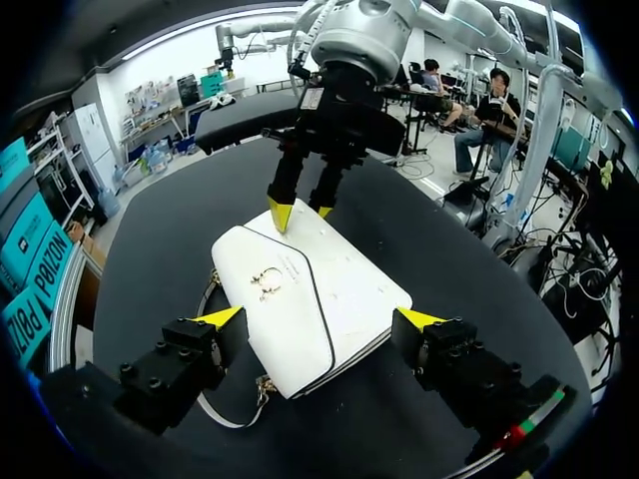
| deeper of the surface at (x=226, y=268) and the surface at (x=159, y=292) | surface at (x=159, y=292) |
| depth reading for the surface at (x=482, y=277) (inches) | 8.9 |
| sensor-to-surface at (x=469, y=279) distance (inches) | 9.0 |
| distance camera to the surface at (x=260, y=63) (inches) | 121.9 |
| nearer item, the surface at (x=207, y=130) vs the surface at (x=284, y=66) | surface at (x=207, y=130) |
